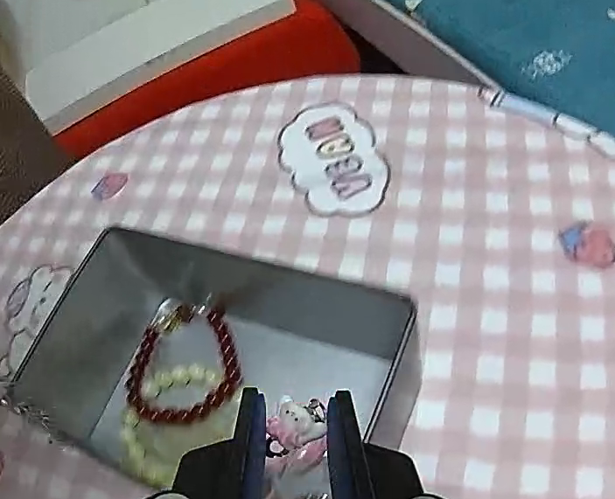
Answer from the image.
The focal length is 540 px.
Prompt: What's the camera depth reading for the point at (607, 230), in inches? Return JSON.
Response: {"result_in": 9.9}

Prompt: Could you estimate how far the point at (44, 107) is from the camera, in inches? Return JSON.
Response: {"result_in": 41.3}

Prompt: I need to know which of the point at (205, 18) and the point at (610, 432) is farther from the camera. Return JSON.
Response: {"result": "point at (205, 18)"}

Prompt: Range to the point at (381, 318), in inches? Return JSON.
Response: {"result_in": 7.6}

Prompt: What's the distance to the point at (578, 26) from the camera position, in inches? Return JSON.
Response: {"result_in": 31.3}

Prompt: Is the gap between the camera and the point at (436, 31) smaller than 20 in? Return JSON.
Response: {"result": false}

